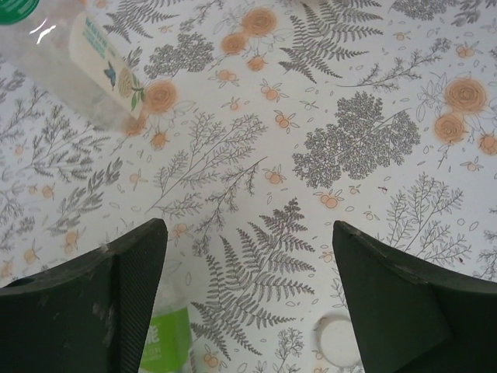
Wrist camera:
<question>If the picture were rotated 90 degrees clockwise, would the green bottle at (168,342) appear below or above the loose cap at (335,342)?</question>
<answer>above</answer>
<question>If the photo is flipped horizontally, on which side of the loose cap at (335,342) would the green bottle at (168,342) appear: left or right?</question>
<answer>right</answer>
